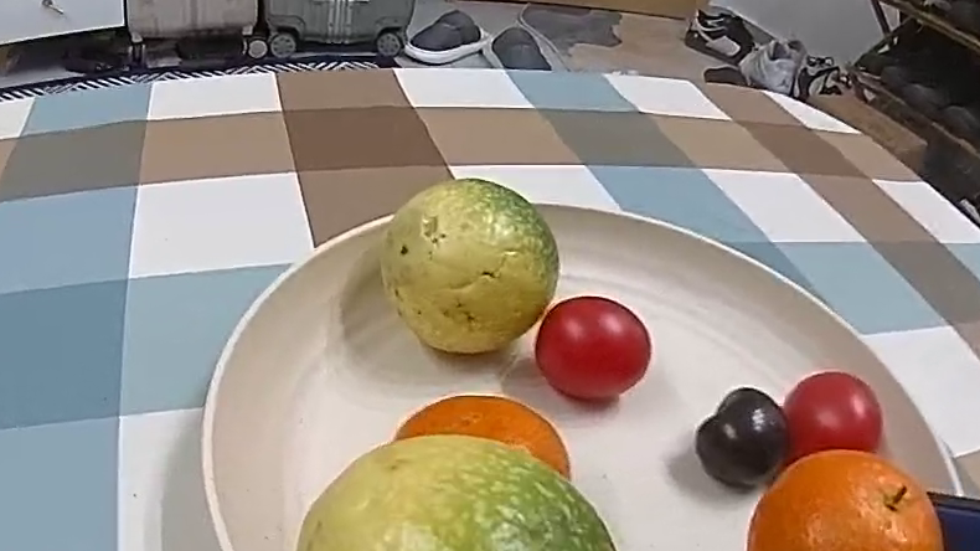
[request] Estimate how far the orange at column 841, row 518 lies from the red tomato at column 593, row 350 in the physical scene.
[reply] 9.0 centimetres.
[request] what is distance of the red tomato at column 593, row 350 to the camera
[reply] 20.0 centimetres.
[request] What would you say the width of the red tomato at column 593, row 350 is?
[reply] 3.2 centimetres.
